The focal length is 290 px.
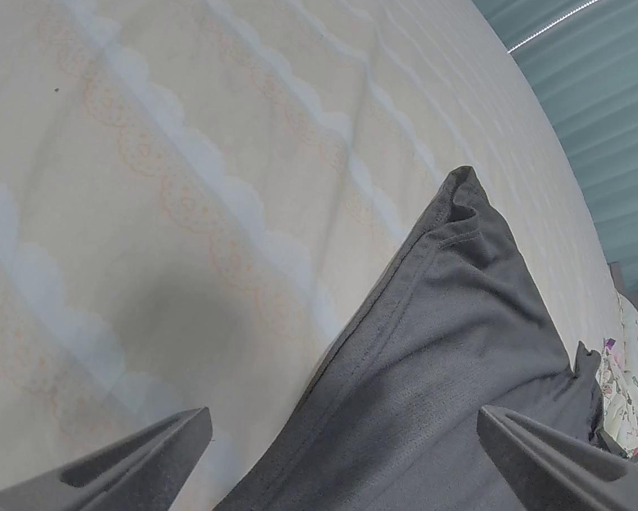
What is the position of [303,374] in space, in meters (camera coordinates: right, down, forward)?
(-0.007, 0.050, 0.117)

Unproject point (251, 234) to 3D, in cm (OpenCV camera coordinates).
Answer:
(-2.8, -0.9, 12.1)

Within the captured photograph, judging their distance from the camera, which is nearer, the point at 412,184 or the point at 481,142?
the point at 412,184

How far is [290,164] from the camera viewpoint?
14.1 cm

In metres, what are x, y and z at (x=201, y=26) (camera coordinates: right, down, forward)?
(-0.068, -0.129, 0.134)

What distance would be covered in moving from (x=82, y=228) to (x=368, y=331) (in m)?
0.126

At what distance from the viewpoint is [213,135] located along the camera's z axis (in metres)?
0.123

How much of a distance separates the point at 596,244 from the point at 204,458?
1.364 meters

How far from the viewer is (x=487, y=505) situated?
0.488ft

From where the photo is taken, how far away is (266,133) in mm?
138

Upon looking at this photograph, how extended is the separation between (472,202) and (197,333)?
22.4cm

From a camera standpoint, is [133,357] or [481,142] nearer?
[133,357]

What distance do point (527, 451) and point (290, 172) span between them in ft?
0.468

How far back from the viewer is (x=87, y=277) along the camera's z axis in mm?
83

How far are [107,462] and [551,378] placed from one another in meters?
0.378

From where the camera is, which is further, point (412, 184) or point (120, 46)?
point (412, 184)

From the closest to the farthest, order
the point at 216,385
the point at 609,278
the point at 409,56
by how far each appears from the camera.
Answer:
the point at 216,385
the point at 409,56
the point at 609,278

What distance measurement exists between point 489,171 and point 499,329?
185 millimetres

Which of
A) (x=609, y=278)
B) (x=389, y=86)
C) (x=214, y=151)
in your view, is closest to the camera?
(x=214, y=151)

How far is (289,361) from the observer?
0.115 meters

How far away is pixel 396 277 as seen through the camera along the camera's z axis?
0.513ft

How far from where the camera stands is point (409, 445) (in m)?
0.129

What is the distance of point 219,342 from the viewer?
10.2cm
